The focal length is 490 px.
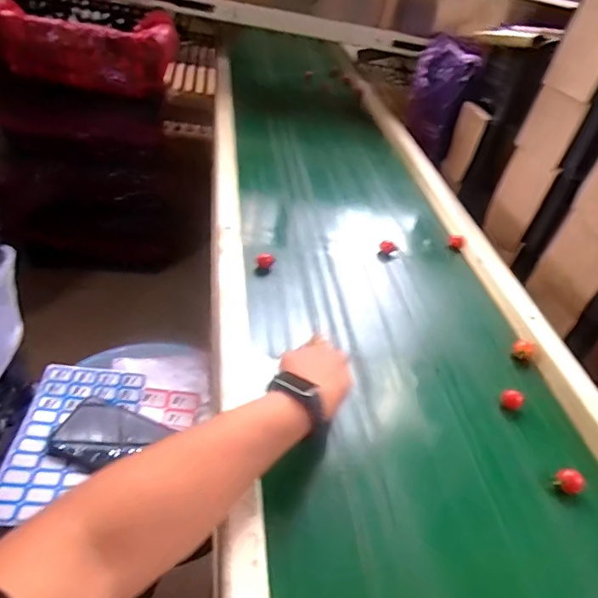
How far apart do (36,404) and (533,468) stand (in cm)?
55.7

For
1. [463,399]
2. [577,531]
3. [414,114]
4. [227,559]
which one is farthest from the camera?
[414,114]

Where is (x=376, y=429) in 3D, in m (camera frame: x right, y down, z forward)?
(0.084, 0.141, 0.532)

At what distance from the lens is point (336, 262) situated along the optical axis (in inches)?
29.81

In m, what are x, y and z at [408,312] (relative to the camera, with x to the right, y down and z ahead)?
(0.156, 0.019, 0.705)

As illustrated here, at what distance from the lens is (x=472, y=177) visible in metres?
1.106

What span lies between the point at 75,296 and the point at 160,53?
63.6 centimetres

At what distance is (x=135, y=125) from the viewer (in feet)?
3.859

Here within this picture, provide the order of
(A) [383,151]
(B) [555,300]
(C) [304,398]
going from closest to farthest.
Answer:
(C) [304,398], (B) [555,300], (A) [383,151]

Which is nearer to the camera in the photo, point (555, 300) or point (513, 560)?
point (513, 560)

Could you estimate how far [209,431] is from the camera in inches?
14.91

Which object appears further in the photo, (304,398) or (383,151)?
(383,151)

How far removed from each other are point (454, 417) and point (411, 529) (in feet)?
0.518

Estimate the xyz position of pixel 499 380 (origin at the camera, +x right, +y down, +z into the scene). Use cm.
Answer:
(25.8, 10.5, 63.3)

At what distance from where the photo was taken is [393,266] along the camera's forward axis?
79.3 centimetres

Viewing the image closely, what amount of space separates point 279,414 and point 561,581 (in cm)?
29.6

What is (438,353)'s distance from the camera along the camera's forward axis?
653mm

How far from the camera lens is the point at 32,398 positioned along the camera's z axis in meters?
0.560

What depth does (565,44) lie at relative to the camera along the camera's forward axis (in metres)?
0.861

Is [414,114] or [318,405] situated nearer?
[318,405]

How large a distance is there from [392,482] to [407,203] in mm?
572

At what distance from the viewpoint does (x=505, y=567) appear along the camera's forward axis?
1.443ft

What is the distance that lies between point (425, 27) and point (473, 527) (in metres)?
1.435
